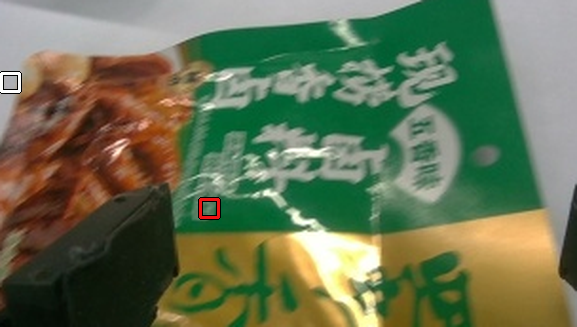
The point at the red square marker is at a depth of 15.5 cm.
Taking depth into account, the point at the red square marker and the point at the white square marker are 17.4 cm apart.
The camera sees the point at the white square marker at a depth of 25.4 cm.
